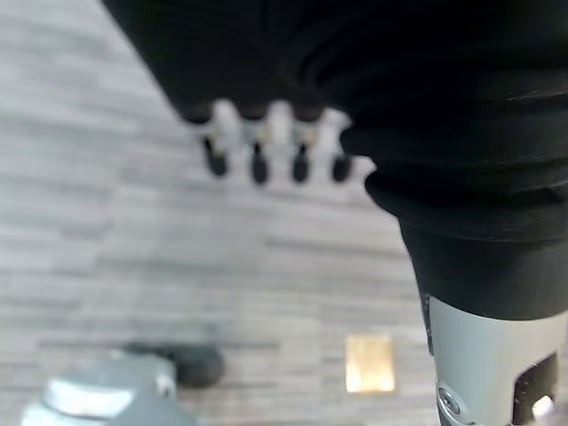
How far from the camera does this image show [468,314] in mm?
92

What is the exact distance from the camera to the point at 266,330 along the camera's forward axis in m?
0.56

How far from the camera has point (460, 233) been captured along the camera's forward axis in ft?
0.24

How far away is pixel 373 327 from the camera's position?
631mm

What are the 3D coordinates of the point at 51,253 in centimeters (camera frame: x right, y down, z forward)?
(-42.2, 4.3, 49.3)

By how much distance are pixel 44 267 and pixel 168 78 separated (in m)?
0.56

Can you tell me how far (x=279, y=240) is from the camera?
2.040ft

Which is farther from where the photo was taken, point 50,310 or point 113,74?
point 113,74

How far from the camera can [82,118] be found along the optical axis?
568mm

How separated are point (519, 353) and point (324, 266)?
543mm

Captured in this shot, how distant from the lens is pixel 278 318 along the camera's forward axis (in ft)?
1.89

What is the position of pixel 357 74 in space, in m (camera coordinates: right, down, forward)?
(0.018, -0.040, 0.073)

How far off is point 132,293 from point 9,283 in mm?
191

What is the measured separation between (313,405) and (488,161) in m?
0.61

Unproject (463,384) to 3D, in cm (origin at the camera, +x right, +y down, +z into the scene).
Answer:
(6.6, 5.9, 10.6)

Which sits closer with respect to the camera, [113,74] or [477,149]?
[477,149]

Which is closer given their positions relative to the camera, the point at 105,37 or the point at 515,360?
the point at 515,360

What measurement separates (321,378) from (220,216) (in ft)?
1.30

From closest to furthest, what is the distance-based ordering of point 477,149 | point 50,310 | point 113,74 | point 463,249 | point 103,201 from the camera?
point 477,149
point 463,249
point 50,310
point 103,201
point 113,74

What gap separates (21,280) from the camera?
47.0 centimetres

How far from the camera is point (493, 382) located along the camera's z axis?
10.2cm

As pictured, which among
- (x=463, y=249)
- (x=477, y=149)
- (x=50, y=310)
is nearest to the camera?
(x=477, y=149)

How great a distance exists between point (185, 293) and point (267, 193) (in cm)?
27.5
